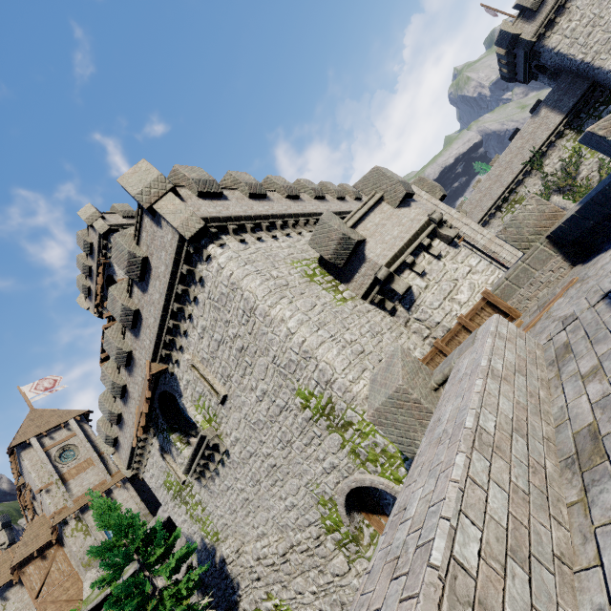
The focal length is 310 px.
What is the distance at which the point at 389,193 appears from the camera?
42.4 feet

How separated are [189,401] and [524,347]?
14064 millimetres

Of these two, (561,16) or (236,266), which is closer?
(236,266)

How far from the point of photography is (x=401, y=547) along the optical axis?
2.37 meters

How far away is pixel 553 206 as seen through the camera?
8.19m

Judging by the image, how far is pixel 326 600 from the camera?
39.1 feet

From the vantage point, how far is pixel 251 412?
1235cm

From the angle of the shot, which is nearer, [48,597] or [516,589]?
[516,589]

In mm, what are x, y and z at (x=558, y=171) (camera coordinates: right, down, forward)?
(25817, -13714, 31234)

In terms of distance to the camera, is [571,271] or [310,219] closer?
[571,271]

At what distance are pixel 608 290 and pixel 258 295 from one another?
868 centimetres

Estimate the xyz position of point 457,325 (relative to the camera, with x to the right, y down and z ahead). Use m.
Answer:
(5.00, 0.64, 10.02)

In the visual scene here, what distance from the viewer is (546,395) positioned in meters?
4.36

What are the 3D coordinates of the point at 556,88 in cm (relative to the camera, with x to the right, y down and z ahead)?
(2412, -2091, 2941)

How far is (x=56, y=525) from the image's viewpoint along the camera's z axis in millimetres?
27297

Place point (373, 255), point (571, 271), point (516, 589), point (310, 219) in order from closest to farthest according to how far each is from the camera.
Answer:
point (516, 589)
point (571, 271)
point (373, 255)
point (310, 219)

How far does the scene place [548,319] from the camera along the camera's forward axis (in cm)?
680

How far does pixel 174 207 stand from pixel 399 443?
1060cm

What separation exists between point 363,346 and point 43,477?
36797 mm

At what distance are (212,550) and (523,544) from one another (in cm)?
2150

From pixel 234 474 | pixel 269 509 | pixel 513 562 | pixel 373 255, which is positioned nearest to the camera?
pixel 513 562

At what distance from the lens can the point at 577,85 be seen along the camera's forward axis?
28594mm

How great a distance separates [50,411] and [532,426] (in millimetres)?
46273
